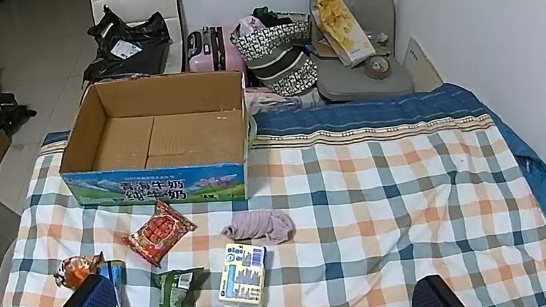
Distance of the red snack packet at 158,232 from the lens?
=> About 592 mm.
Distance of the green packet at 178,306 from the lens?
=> About 485 mm.
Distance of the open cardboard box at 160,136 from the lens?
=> About 751 mm.
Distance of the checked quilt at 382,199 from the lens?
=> About 647 mm.
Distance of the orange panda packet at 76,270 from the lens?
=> About 517 mm.
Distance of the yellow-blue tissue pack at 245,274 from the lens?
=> About 525 mm.
